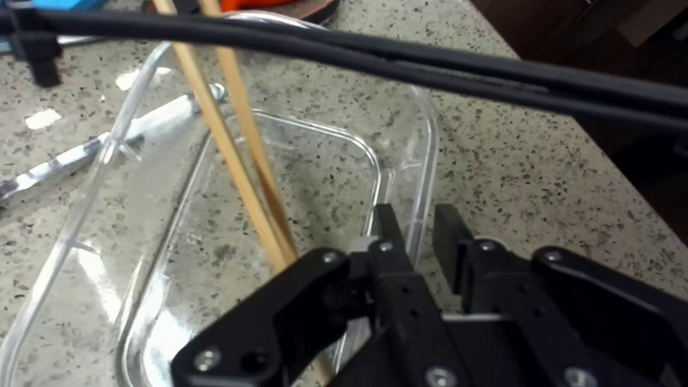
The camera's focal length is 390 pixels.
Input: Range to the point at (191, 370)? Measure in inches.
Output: 3.1
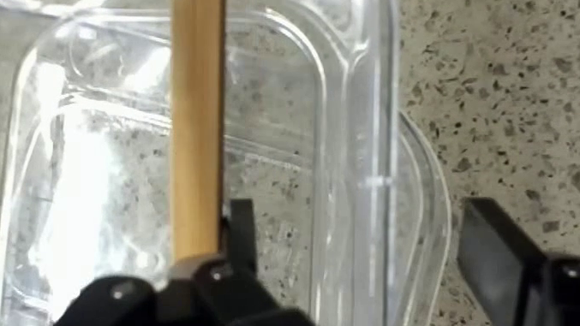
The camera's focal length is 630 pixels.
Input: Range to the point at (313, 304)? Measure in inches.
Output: 10.3
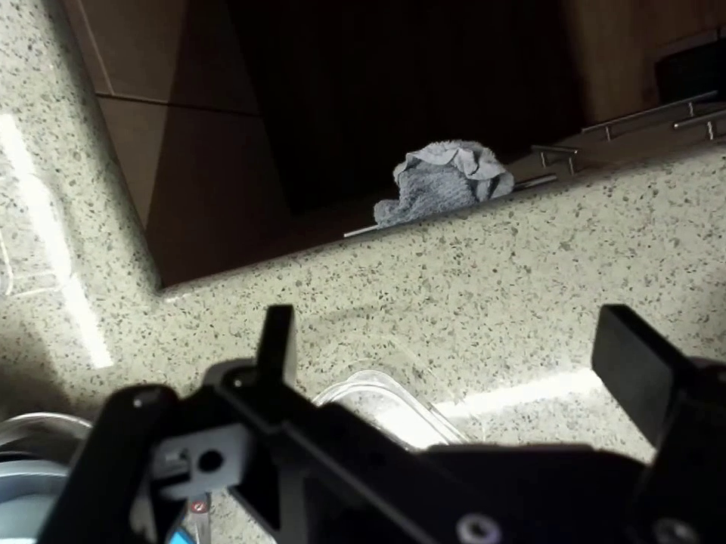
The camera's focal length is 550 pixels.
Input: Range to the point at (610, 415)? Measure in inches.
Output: 18.5
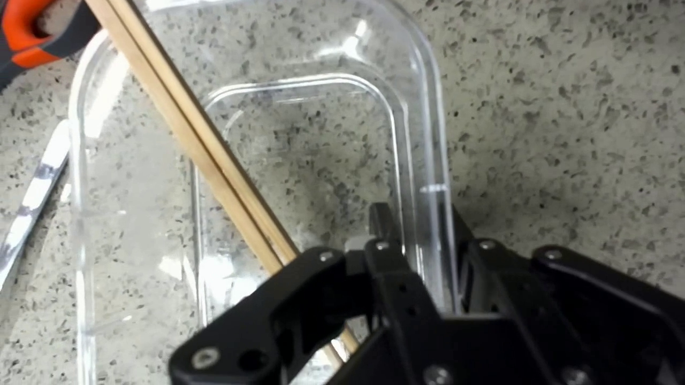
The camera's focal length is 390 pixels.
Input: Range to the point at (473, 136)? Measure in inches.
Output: 7.0
